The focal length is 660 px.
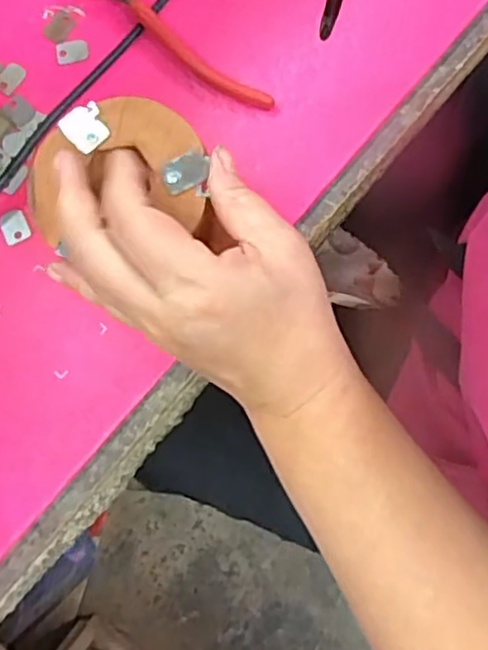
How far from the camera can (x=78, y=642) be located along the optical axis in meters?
1.02

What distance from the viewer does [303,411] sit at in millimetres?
264

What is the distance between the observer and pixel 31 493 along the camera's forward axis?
37.9 centimetres

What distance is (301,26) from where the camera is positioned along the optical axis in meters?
0.38

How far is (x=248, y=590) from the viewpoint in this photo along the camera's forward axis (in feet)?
3.43

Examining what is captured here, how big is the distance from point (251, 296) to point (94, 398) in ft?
0.55

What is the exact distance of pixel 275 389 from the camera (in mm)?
263

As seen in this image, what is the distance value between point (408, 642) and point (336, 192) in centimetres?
22.4

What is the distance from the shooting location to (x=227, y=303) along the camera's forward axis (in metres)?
0.24

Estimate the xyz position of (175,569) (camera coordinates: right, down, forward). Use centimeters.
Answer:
(-9.3, 34.3, 106.0)

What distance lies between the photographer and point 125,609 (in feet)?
3.50

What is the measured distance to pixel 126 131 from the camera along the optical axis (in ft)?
0.93

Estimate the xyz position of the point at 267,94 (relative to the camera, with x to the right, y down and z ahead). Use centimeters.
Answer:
(1.5, -13.8, 37.2)

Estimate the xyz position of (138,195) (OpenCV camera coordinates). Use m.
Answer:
(-0.039, -0.051, 0.248)

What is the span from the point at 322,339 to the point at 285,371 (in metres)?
0.02

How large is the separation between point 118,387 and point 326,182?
0.540 ft
